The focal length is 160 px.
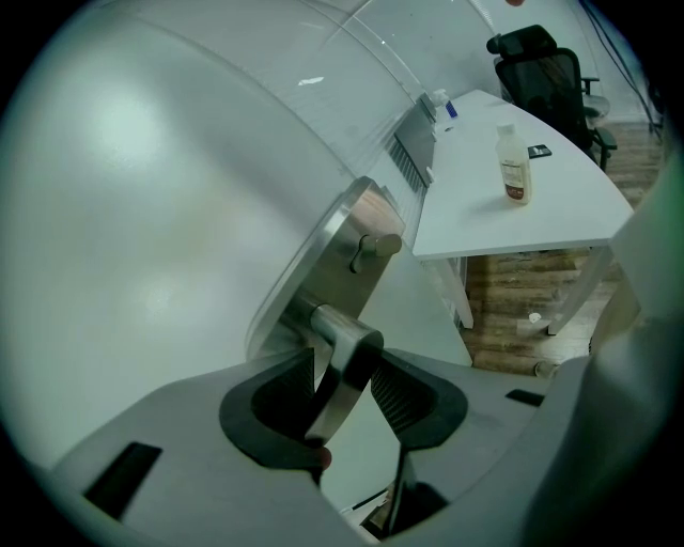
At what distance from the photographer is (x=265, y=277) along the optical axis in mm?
210

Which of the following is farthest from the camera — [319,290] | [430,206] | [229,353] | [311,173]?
[430,206]

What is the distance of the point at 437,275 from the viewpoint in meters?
0.508

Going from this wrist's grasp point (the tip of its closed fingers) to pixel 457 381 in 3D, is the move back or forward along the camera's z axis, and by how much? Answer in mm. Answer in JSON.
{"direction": "back", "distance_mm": 64}

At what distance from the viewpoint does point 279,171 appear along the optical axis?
8.50 inches

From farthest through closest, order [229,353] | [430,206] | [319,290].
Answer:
1. [430,206]
2. [229,353]
3. [319,290]

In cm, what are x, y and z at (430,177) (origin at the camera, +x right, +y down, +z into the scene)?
(33.4, -35.8, 51.5)

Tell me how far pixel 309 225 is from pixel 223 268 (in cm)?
13.8

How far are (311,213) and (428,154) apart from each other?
26.63 inches

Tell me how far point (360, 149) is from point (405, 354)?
0.438 meters

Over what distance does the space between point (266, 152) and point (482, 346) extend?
1.152m

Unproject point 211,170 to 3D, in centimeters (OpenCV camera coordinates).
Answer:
(-18.1, -14.2, 16.5)

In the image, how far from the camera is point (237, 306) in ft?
0.619

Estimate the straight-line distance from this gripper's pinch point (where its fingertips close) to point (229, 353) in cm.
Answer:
17.9

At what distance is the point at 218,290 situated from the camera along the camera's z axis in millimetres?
175

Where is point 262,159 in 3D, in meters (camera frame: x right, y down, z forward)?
(-0.118, -0.168, 0.198)

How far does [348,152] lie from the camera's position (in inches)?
12.38

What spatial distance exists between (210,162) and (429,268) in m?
0.595

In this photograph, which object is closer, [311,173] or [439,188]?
[311,173]

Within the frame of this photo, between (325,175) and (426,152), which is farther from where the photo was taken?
(426,152)

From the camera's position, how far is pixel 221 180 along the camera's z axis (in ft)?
0.577

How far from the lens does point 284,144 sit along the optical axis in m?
0.218

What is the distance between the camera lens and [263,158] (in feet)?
0.651

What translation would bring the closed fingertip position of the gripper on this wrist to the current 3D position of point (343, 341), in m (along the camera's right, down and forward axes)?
(-0.007, -0.018, -0.032)

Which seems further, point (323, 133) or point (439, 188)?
point (439, 188)

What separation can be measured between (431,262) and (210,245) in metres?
0.531

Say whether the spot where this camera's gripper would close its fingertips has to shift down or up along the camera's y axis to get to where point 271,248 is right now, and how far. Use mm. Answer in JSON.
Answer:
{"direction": "up", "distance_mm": 88}
